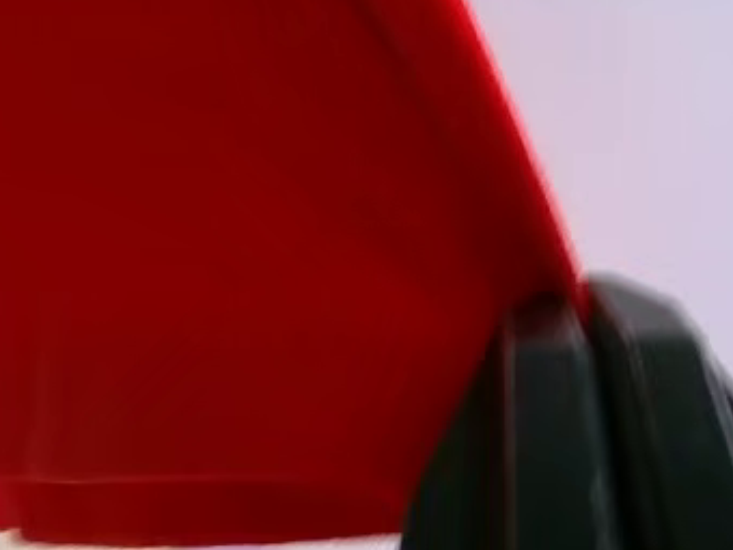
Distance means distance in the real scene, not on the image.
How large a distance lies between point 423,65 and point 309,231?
2.6 cm

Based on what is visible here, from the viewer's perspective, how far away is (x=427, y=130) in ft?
0.29

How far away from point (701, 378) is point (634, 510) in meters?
0.01

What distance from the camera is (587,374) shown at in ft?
0.23

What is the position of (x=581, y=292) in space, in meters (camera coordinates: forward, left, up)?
(0.080, -0.021, -0.002)

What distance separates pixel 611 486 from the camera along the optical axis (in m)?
0.06

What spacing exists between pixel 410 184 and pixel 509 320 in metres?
0.02

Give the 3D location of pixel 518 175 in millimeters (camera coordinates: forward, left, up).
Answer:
(84, -15, 10)

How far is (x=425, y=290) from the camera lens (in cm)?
9.4

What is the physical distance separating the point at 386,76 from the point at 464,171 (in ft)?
0.04

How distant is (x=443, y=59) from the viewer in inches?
3.32

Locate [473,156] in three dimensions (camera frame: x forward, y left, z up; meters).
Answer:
(0.086, -0.011, 0.012)

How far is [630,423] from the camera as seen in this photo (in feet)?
0.22

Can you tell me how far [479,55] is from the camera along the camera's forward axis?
3.31 inches

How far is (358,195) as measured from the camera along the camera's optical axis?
3.76 inches

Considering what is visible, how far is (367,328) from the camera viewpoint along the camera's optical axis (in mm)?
100
